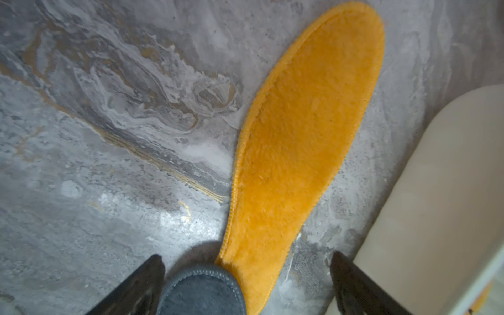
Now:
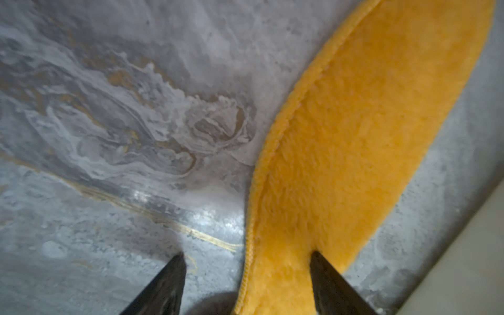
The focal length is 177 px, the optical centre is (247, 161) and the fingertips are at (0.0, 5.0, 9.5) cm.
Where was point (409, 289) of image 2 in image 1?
[356, 248]
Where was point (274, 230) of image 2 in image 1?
[253, 179]
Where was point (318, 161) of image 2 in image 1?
[285, 126]
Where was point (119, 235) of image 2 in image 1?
[129, 180]
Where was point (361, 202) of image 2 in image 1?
[315, 161]
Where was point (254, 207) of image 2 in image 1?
[239, 160]
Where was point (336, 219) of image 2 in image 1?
[298, 174]
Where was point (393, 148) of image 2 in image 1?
[334, 122]
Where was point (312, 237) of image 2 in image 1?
[282, 187]
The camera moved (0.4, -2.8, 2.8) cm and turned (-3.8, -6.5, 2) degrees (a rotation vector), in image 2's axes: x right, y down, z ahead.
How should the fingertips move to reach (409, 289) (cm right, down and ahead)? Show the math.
In image 1: (356, 248)
Lens distortion: small
Without the rotation = (356, 248) rotated by (3.8, 6.5, -2) degrees = (385, 236)
Shift in y = 236 - 289 = -53 px
Pixels from centre = 236 - 161 = 75 px
Depth = (focal length * move down - pixels from centre * move ahead) / shift = (177 * (-2.8) - 75 * 2.8) / (-53) = (-495.6 - 210) / (-53) = -705.6 / (-53) = 13.3 cm
Right of the camera ~ 12.2 cm
Down from the camera ~ 9.1 cm
From the fingertips = (right, down, depth) - fingertips = (12.2, 9.1, 13.3) - (0.0, 5.0, 9.5) = (12.2, 4.1, 3.8) cm
Is that point where the fingertips would close? no
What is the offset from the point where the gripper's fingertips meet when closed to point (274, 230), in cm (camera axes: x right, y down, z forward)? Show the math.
In image 1: (253, 179)
Lens distortion: small
Without the rotation = (253, 179) rotated by (3.8, 6.5, -2) degrees = (274, 167)
Shift in y = 167 - 230 = -63 px
Pixels from centre = 167 - 161 = 6 px
Depth = (focal length * move down - pixels from centre * move ahead) / shift = (177 * (-2.8) - 6 * 2.8) / (-63) = (-495.6 - 16.8) / (-63) = -512.4 / (-63) = 8.1 cm
Right of the camera ~ 1.2 cm
Down from the camera ~ 3.0 cm
From the fingertips = (right, down, depth) - fingertips = (1.2, 3.0, 8.1) - (0.0, 5.0, 9.5) = (1.2, -2.0, -1.4) cm
Is that point where the fingertips would close? no
